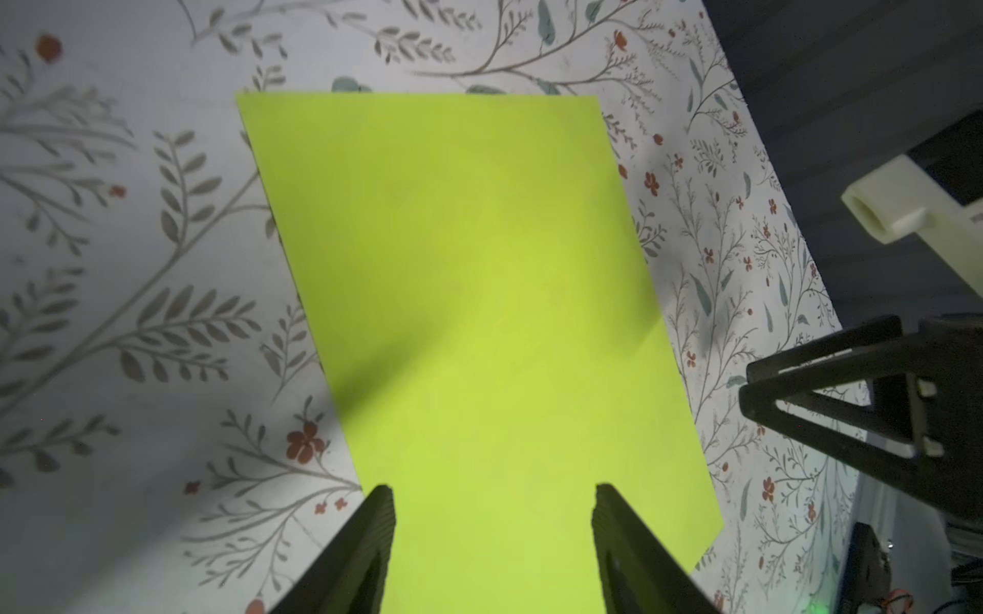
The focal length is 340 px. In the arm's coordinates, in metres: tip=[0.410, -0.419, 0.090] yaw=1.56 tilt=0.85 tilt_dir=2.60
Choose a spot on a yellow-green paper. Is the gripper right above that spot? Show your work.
Yellow-green paper: pixel (466, 259)
Where the gripper would land: (418, 463)
Error right in the image: about 0.019 m
Error up in the image: about 0.089 m
Image right, in the arm's axes = (cos(yaw), sin(yaw)) = (cos(1.56), sin(1.56)) = (0.011, 1.000)
Image up, in the arm's axes = (-sin(yaw), cos(yaw)) = (-1.000, 0.011)
Move = error right * image right + error up * image up = 0.019 * (0.011, 1.000) + 0.089 * (-1.000, 0.011) = (-0.089, 0.020) m
New position = tip + move = (0.410, -0.419) + (-0.089, 0.020) = (0.321, -0.399) m
Distance to move = sqrt((-0.089)^2 + 0.020^2) = 0.091 m
Lined up (within 0.02 m)? 0.091 >= 0.02, so no
